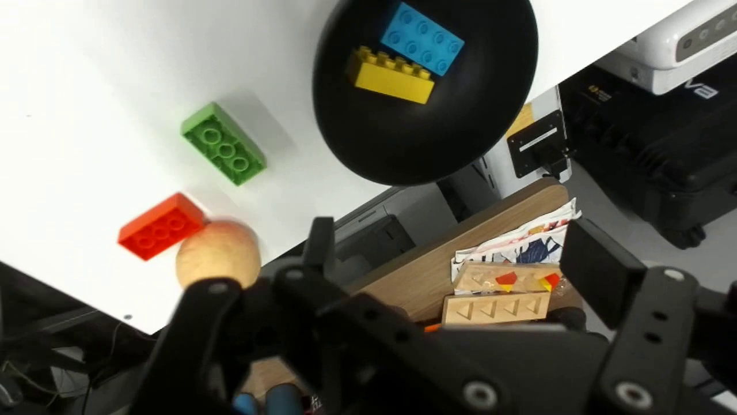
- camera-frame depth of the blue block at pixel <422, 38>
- 32.6 centimetres
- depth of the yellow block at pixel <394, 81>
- 33.0 centimetres
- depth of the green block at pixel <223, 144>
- 33.1 centimetres
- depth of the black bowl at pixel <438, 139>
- 37.1 centimetres
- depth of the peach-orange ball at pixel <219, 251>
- 36.0 centimetres
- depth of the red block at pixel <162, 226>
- 36.4 centimetres
